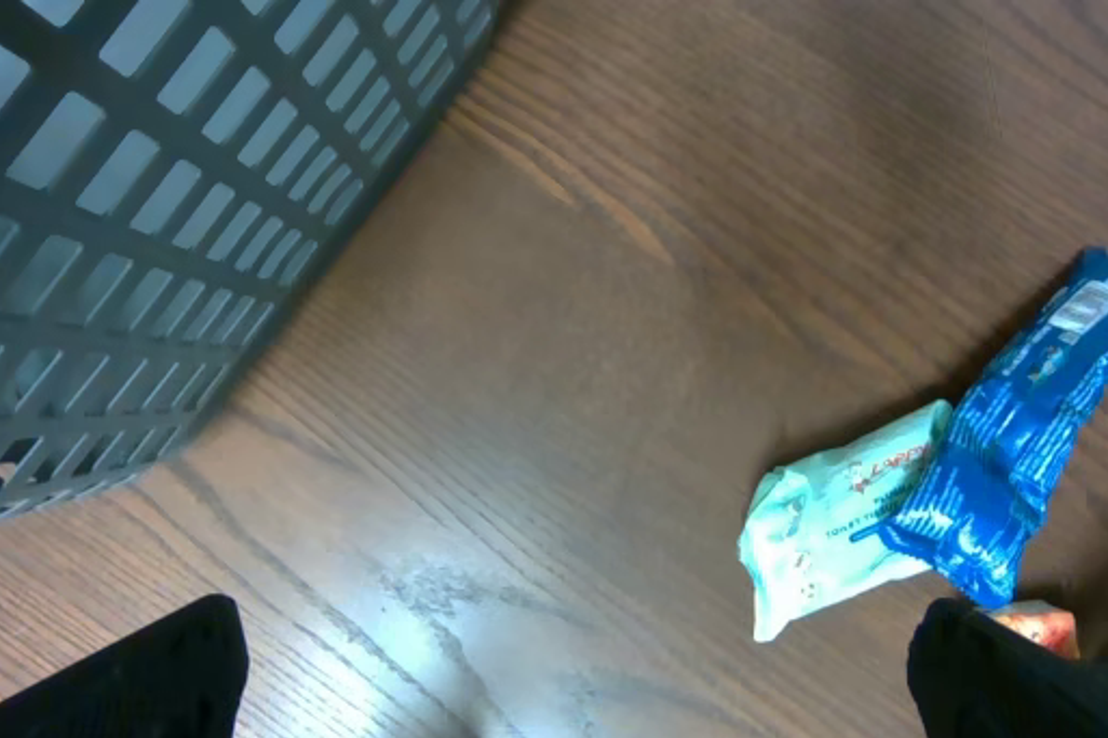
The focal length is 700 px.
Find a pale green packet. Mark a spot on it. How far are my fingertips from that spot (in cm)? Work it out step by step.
Where the fingertips would meet: pixel (565, 638), depth ≈ 9.5 cm
Pale green packet: pixel (815, 562), depth ≈ 32.6 cm
Ahead = object depth − fingertip depth = 32.6 − 9.5 = 23.1 cm
Right of the fingertips ≈ 11.4 cm
Down from the fingertips ≈ 4.6 cm
Total distance = √(ahead² + right² + down²) = √(23.1² + 11.4² + 4.6²) = 26.2 cm
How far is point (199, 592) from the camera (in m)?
0.378
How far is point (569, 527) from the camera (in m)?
0.368
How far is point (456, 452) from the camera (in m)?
0.374
